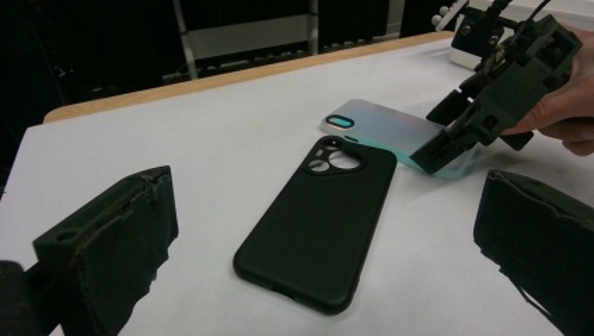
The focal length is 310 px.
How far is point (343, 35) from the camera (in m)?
2.441
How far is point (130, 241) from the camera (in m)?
0.068
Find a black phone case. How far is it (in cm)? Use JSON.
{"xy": [301, 252], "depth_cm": 19.4}
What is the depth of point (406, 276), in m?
0.190
